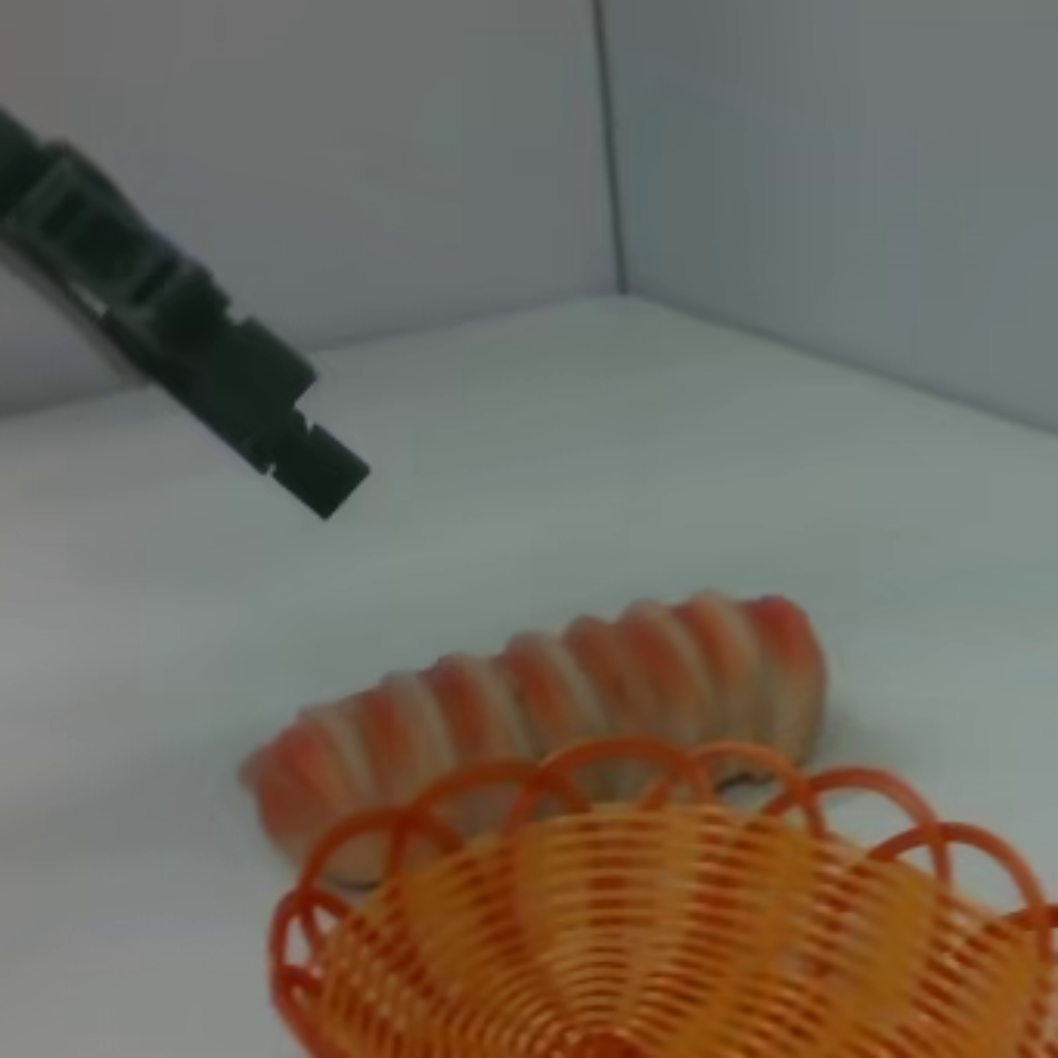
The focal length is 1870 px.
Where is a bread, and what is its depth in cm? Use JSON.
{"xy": [538, 702], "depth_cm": 43.5}
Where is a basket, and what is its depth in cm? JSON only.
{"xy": [941, 1016], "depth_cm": 34.7}
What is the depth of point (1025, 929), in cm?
34.6
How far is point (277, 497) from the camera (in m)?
0.709
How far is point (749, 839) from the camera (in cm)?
39.0
